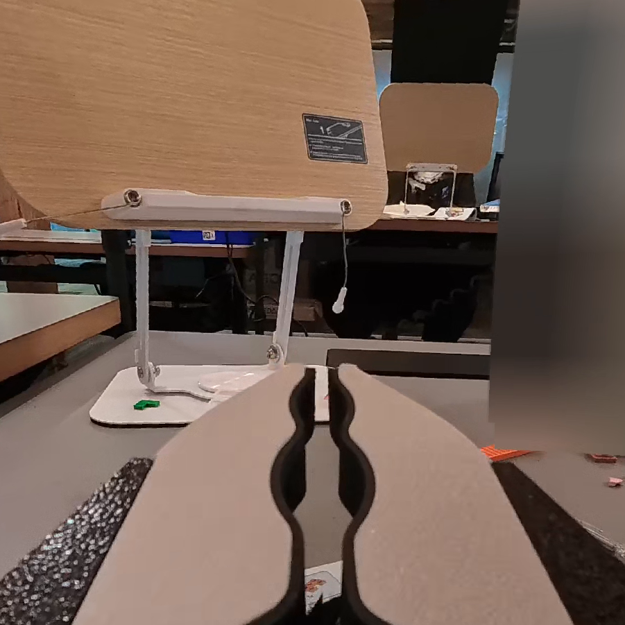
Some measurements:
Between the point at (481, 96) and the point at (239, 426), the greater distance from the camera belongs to the point at (481, 96).
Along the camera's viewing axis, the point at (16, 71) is 16 inches out.
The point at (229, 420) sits 4 inches from the camera.
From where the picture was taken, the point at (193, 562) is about 3 inches away.
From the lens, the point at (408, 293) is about 75 inches away.
